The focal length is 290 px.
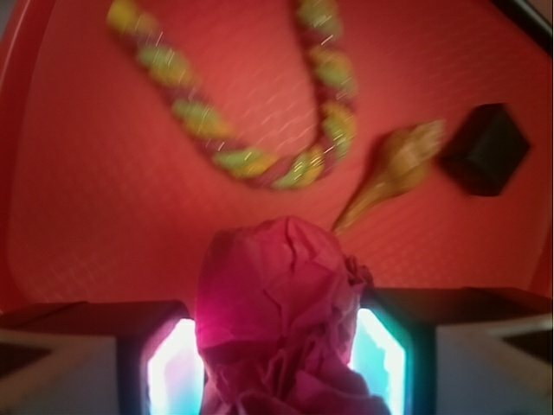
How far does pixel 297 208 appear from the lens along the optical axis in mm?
171

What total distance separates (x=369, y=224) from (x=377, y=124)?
61mm

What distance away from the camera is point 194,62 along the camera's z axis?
148mm

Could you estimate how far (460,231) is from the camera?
193 mm

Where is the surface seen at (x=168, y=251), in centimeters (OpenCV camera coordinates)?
(-5.5, 2.3, 16.5)

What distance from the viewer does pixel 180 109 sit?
0.141 m

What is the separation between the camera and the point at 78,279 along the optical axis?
16.1 cm

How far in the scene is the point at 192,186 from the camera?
16.0 centimetres

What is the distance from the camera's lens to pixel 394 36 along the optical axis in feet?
0.527

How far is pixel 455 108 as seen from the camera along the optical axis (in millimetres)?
175

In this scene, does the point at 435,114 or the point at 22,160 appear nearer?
the point at 22,160

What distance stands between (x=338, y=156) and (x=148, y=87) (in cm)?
10.7

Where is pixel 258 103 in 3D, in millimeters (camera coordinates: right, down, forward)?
(-3, -60, 157)

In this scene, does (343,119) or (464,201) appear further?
(464,201)

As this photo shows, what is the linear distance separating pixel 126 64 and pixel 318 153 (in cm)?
11.0

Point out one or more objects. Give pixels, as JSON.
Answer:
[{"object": "red paper", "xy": [278, 320]}]

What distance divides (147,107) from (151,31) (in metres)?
0.037
